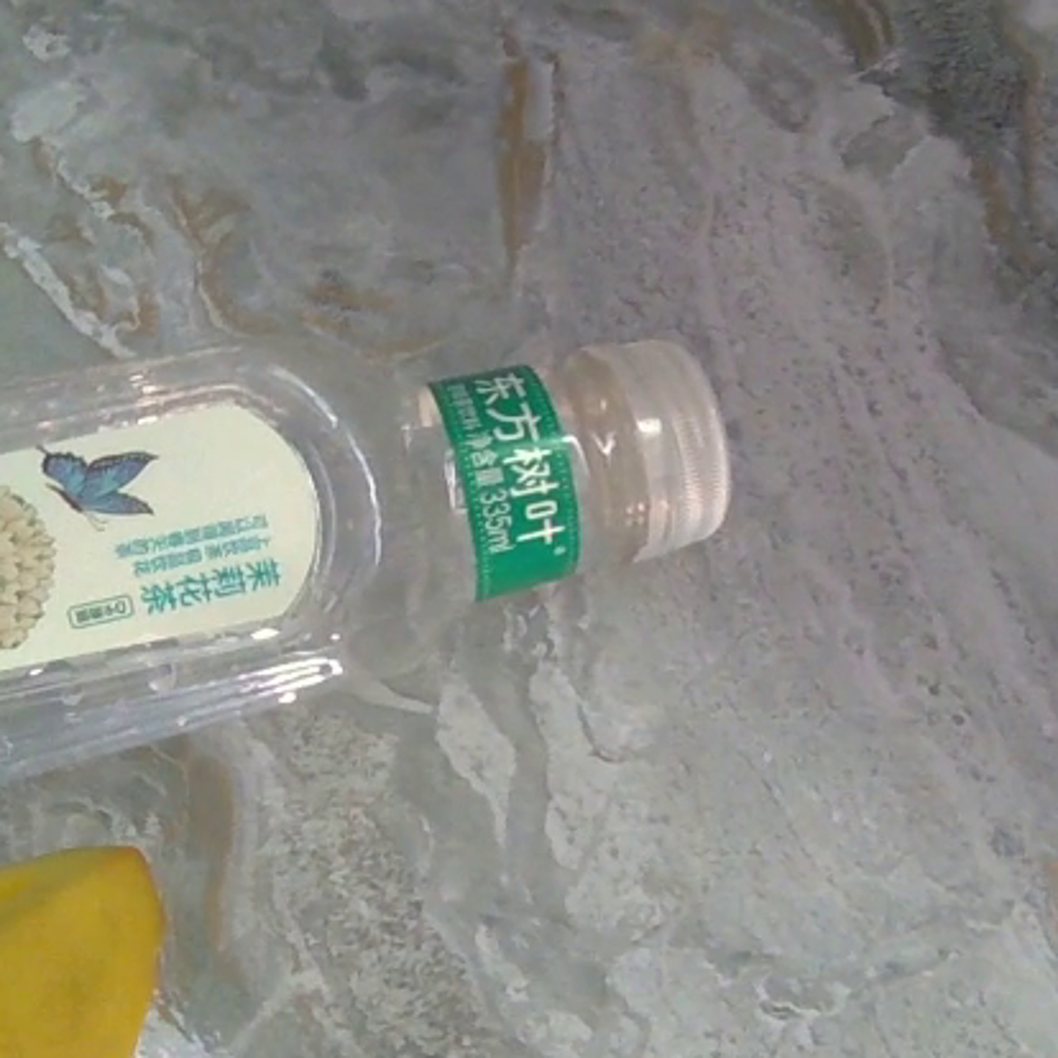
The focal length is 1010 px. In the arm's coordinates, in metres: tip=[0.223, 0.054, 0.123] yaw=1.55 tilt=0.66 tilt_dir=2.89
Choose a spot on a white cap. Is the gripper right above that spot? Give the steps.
White cap: pixel (686, 445)
Where the gripper would land: (556, 805)
Offset right in the picture ≈ 0.018 m
Offset up in the picture ≈ 0.063 m
Picture right, in the arm's axes = (cos(yaw), sin(yaw)) = (cos(1.55), sin(1.55)) = (0.021, 1.000)
Picture up, in the arm's axes = (-sin(yaw), cos(yaw)) = (-1.000, 0.021)
Move = offset right * picture right + offset up * picture up = 0.018 * (0.021, 1.000) + 0.063 * (-1.000, 0.021) = (-0.063, 0.019) m
Goal = tip + move = (0.223, 0.054) + (-0.063, 0.019) = (0.160, 0.073) m
Length of the move = sqrt((-0.063)^2 + 0.019^2) = 0.066 m
Lined up (within 0.02 m)? 0.066 >= 0.02, so no
